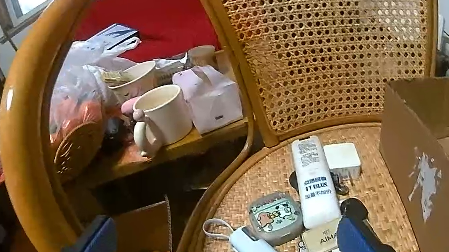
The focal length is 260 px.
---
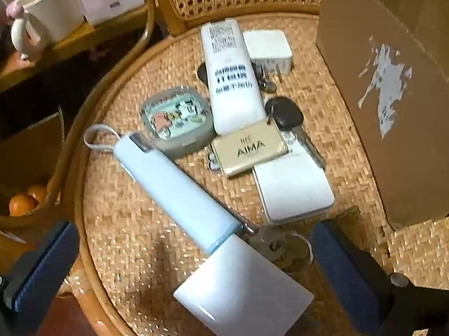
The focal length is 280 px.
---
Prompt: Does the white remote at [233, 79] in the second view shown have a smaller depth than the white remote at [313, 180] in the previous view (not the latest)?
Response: Yes.

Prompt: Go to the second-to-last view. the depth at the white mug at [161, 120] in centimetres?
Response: 46.3

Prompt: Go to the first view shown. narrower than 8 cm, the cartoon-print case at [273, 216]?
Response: Yes.

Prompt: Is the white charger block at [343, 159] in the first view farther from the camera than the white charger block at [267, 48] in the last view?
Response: Yes.

